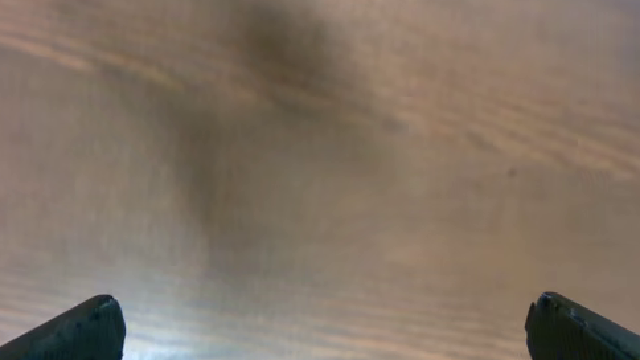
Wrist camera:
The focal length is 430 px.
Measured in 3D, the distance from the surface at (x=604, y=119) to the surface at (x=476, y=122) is 15 cm.
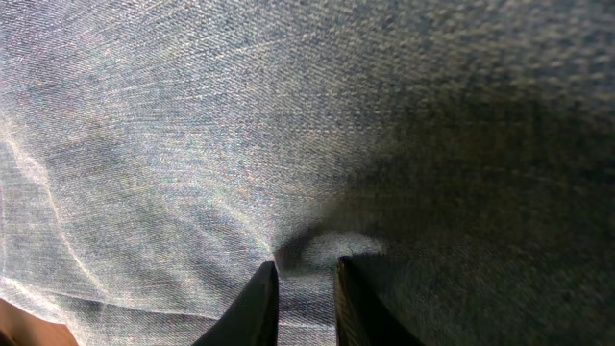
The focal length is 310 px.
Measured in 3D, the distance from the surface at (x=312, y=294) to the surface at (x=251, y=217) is 3 cm.
